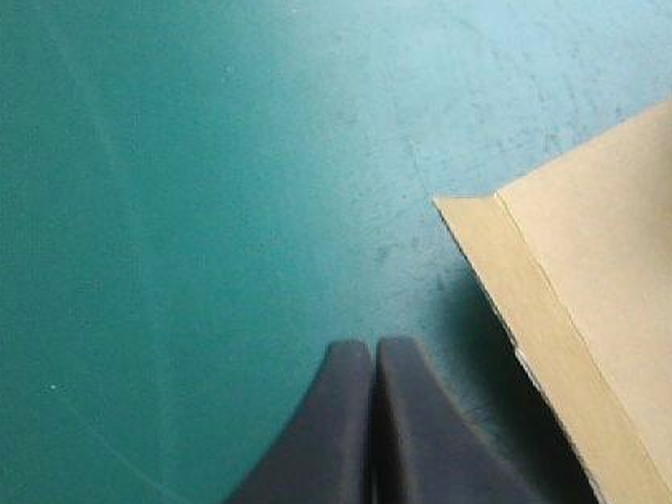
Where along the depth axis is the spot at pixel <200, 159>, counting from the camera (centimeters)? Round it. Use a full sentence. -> In this image, the depth of the spot at pixel <200, 159> is roughly 40 cm.
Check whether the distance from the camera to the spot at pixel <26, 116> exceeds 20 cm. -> yes
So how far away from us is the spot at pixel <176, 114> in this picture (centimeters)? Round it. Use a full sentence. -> From the lens, the spot at pixel <176, 114> is about 41 cm away.
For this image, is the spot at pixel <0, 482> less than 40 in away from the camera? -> yes
